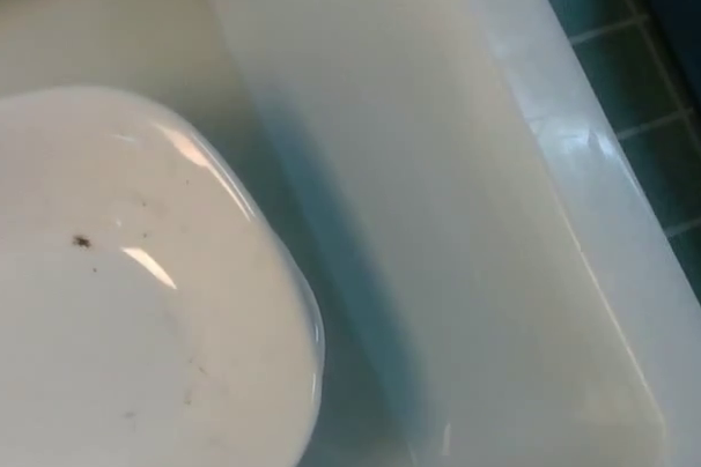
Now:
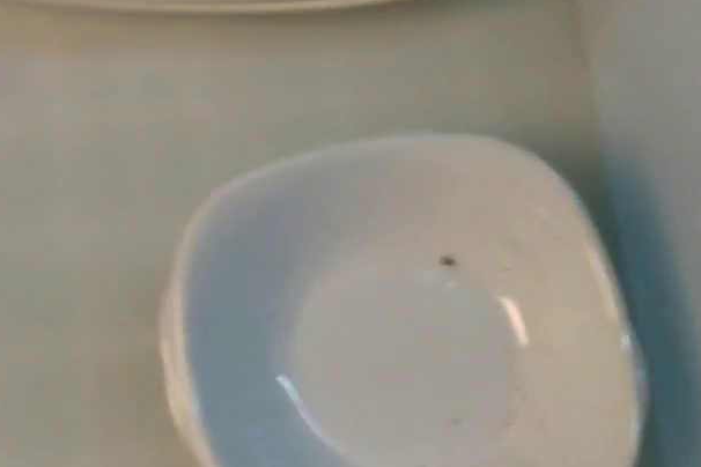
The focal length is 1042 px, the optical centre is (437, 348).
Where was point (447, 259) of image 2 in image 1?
[79, 238]
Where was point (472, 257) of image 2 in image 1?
[105, 228]
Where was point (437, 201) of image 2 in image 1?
[42, 174]
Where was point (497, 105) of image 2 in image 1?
[120, 72]
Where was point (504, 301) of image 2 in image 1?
[151, 266]
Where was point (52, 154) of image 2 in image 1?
out of view
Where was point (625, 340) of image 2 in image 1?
[284, 273]
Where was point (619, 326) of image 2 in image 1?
[275, 260]
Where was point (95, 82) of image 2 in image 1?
out of view
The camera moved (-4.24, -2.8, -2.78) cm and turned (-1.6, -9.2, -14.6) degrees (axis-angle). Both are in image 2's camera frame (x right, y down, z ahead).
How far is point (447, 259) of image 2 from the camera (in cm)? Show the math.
In image 1: (79, 238)
Lens distortion: small
With the camera's turn undone = (79, 238) rotated by (1.6, 9.2, 14.6) degrees = (296, 150)
Shift in x = 296 - 447 = -151 px
Pixels from centre = 296 - 437 = -141 px
Depth = (focal length * move right - pixels from centre * move ahead) / shift = (1042 * (-4.24) - (-141) * (-2.78)) / (-151) = (-4418.08 - 391.98) / (-151) = -4810.06 / (-151) = 31.9 cm
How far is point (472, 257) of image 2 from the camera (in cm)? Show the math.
In image 1: (105, 228)
Lens distortion: small
With the camera's turn undone = (105, 228) rotated by (1.6, 9.2, 14.6) degrees = (322, 147)
Shift in x = 322 - 472 = -150 px
Pixels from centre = 322 - 437 = -115 px
Depth = (focal length * move right - pixels from centre * move ahead) / shift = (1042 * (-4.24) - (-115) * (-2.78)) / (-150) = (-4418.08 - 319.7) / (-150) = -4737.78 / (-150) = 31.6 cm
